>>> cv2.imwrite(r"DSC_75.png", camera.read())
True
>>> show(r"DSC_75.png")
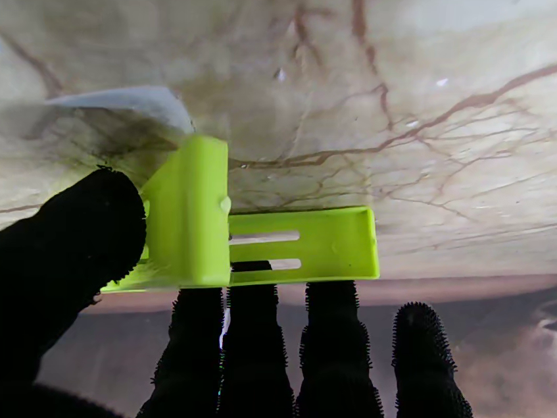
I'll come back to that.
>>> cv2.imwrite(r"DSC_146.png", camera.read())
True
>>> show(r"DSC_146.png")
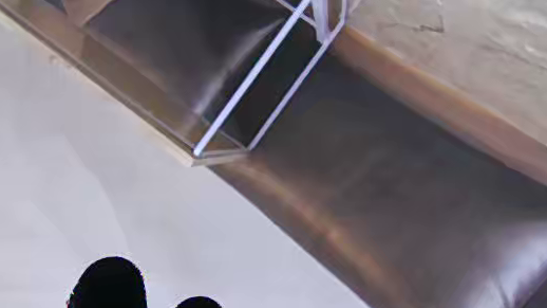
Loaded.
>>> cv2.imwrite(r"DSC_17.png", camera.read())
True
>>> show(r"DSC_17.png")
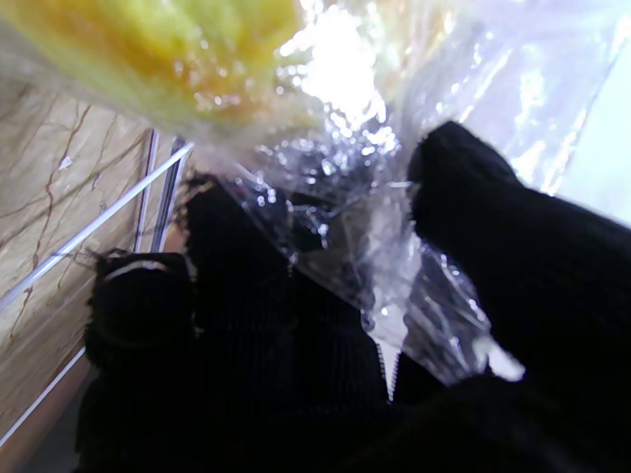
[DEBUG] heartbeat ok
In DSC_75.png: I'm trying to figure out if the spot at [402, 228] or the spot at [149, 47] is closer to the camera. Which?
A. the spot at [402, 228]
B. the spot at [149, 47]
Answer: B.
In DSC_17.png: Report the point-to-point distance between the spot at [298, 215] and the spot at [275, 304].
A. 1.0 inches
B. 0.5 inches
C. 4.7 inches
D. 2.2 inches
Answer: A.
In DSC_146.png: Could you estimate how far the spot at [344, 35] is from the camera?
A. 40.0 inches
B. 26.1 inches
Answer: B.
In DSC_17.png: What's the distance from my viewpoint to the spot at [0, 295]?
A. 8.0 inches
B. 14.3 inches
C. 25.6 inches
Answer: A.
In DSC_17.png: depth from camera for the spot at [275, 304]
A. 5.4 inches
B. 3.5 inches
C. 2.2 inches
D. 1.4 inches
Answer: B.
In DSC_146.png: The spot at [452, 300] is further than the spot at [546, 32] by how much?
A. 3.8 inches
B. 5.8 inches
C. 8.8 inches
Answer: C.
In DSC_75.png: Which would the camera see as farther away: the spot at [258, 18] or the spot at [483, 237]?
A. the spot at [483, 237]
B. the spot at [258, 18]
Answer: A.
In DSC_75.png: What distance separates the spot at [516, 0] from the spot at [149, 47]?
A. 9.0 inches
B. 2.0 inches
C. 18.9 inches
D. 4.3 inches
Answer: B.
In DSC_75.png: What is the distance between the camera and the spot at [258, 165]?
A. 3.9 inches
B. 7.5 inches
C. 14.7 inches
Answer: A.
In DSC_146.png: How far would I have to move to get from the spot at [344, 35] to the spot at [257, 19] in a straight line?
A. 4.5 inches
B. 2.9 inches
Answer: A.
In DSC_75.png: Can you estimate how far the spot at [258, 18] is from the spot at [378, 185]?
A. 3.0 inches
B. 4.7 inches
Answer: A.
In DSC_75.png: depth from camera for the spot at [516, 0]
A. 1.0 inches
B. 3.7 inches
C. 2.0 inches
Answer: C.
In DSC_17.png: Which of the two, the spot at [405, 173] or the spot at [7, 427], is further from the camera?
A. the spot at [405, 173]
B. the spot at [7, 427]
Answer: B.
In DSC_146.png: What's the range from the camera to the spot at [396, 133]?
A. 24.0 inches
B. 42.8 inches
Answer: A.
